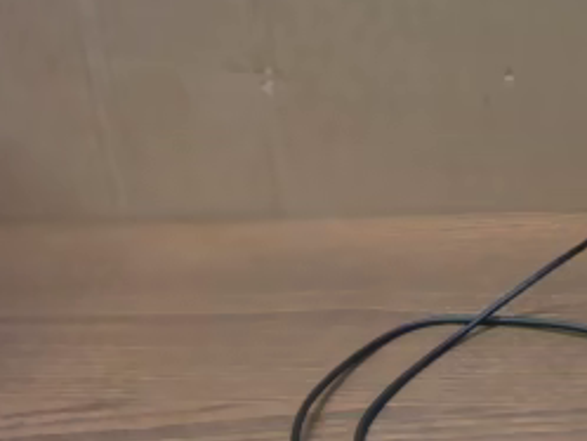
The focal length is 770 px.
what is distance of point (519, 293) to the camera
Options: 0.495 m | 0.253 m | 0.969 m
0.495 m
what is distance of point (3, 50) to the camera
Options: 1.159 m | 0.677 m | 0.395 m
0.677 m
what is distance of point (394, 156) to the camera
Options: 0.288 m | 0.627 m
0.627 m
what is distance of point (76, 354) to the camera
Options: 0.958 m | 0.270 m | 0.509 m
0.509 m
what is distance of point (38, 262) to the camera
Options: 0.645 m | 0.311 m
0.645 m
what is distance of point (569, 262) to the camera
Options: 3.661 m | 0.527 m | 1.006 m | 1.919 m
0.527 m
